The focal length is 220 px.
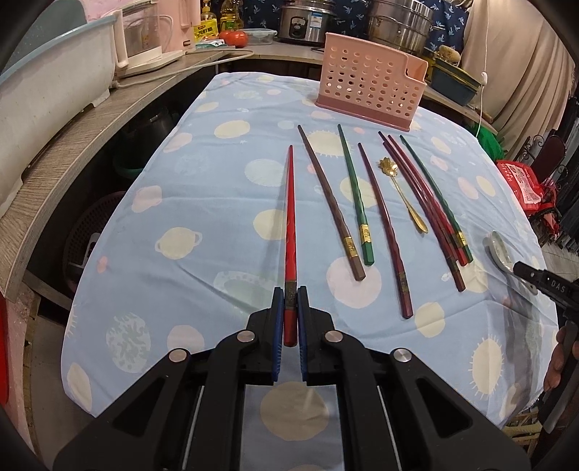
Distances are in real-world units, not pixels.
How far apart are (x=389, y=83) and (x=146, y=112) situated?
22.56 inches

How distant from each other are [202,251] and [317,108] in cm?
31.9

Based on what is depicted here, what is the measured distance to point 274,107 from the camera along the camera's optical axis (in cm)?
34.2

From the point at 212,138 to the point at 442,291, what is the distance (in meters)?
0.332

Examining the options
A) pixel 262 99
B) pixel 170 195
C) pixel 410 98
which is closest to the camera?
pixel 170 195

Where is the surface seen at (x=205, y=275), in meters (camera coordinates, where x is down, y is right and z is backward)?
(0.033, -0.068, -0.168)

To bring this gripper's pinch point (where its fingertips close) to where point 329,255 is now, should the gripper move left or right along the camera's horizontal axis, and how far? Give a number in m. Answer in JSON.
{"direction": "right", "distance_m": 0.034}

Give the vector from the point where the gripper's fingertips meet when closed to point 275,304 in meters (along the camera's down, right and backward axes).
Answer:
(-0.001, -0.007, 0.027)

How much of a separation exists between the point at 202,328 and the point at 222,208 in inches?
4.44

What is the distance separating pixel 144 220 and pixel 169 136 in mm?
181

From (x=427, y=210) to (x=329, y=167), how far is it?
13.0cm

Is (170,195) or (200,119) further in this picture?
(200,119)

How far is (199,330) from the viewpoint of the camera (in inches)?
5.63

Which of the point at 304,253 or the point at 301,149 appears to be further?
the point at 301,149

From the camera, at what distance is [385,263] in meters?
0.188

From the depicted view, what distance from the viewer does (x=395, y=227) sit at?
8.34 inches

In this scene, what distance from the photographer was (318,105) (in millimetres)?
362

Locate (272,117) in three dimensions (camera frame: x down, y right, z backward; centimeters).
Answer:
(-18.4, -2.8, -31.7)

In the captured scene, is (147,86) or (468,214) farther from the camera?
(147,86)

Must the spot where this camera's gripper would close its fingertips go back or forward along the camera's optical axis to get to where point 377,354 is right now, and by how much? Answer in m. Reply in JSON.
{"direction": "back", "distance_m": 0.059}

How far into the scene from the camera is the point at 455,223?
8.65 inches

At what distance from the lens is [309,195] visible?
22.6 centimetres

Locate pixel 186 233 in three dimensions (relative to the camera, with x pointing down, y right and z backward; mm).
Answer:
(-1, -95, -188)

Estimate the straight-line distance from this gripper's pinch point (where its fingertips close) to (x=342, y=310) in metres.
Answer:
0.056

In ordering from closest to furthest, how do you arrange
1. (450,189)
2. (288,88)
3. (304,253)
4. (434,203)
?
(304,253)
(434,203)
(450,189)
(288,88)

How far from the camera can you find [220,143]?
0.884 ft

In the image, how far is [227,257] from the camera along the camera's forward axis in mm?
179
